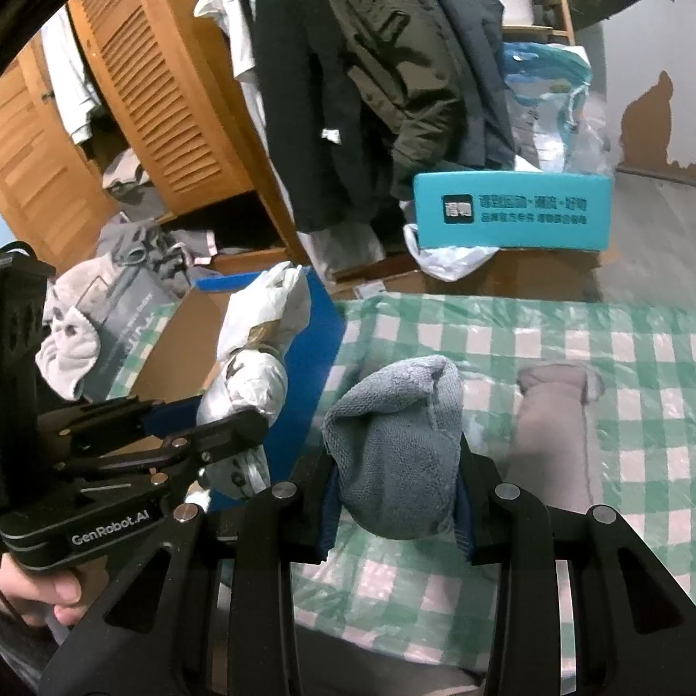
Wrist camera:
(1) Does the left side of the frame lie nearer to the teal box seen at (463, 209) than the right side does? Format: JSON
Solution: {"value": "no"}
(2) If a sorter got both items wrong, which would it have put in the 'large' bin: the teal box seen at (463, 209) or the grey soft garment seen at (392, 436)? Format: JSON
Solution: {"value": "the grey soft garment"}
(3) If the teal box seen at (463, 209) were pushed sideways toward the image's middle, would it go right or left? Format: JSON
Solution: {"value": "left"}
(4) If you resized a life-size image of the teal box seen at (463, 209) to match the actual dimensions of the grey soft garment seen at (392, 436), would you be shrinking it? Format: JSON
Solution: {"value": "yes"}
